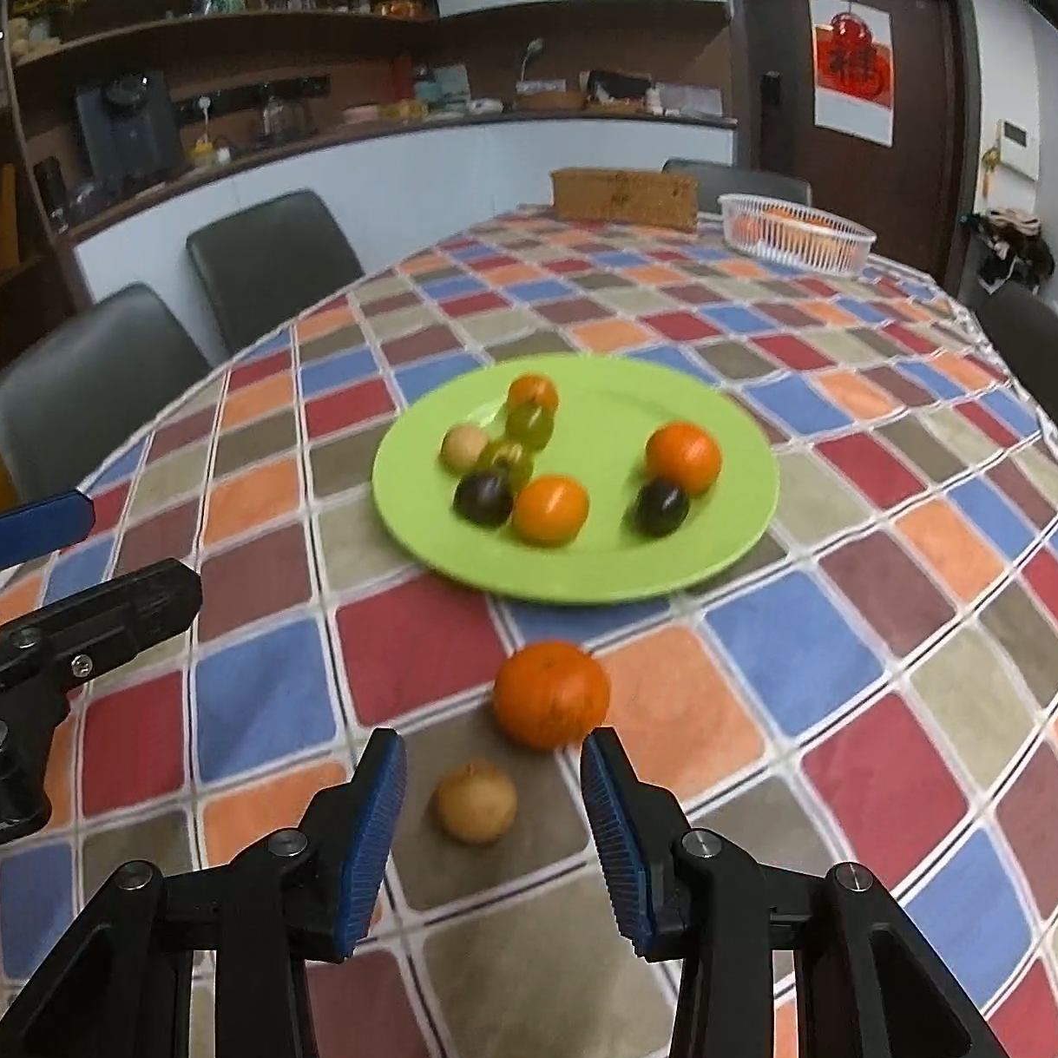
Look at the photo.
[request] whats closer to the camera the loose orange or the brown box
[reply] the loose orange
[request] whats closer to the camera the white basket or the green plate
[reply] the green plate
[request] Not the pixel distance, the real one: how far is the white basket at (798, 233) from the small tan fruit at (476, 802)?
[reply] ~82.6 cm
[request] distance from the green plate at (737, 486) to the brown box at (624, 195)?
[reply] ~76.9 cm
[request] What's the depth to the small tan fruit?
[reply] ~15.9 cm
